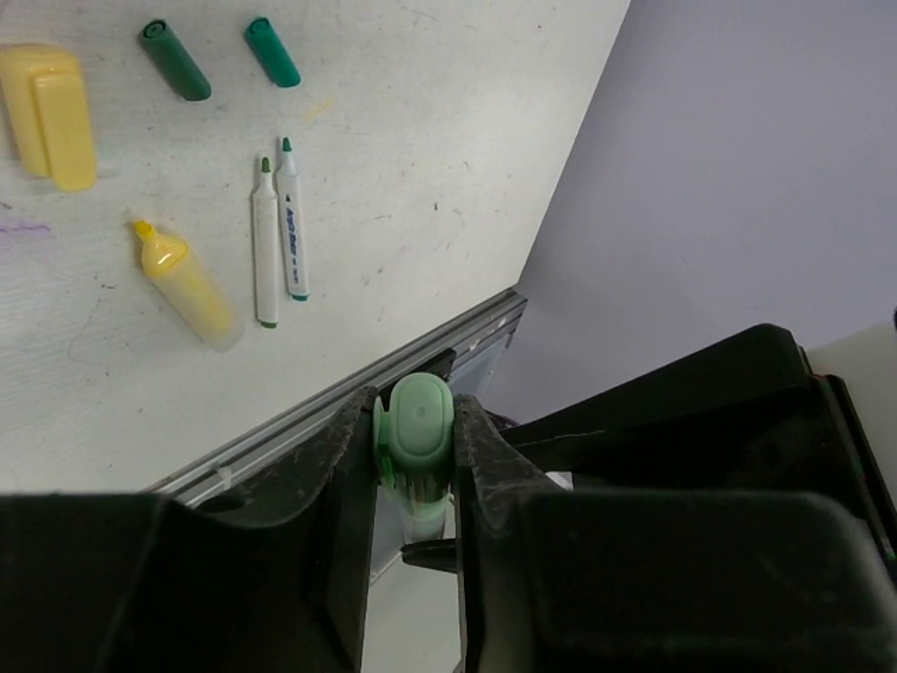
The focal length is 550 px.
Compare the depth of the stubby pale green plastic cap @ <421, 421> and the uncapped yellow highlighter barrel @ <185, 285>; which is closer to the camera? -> the stubby pale green plastic cap
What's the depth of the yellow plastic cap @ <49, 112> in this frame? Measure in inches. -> 7 in
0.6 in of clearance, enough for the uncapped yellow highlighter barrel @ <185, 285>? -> no
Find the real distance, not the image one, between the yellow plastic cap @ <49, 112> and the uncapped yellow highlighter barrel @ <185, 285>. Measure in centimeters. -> 10 cm
